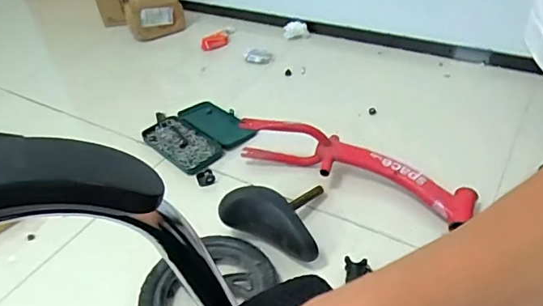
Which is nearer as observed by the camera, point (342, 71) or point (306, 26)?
point (342, 71)

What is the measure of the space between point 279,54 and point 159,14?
0.537 metres

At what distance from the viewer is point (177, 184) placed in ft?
3.751

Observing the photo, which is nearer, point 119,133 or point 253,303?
point 253,303

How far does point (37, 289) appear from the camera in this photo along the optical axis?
3.084 ft

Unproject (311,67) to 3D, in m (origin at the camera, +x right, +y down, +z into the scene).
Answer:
(0.136, -0.287, 1.545)

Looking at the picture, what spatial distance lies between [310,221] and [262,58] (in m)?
0.742

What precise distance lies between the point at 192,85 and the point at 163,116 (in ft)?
0.927

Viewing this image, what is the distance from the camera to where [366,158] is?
1089 mm

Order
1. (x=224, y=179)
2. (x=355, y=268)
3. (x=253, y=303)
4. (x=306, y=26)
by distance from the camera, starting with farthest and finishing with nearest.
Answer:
(x=306, y=26) > (x=224, y=179) > (x=355, y=268) > (x=253, y=303)

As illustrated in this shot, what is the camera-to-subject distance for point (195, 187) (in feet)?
3.774

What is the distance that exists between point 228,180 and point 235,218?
0.698 feet

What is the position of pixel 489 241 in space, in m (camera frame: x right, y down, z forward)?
(0.119, 0.048, 0.251)

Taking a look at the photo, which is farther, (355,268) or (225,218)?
(225,218)

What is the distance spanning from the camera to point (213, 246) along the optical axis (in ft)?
3.177

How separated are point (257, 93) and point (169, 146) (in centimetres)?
31.8

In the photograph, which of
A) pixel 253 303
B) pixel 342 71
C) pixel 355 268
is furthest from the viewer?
pixel 342 71

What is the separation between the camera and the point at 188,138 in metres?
1.301

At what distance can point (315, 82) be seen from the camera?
4.926ft

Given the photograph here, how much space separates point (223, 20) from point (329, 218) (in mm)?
1036

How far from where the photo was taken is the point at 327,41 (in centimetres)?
162.0

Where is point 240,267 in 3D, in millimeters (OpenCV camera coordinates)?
(-60, 225, 915)

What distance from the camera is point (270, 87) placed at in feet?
4.697
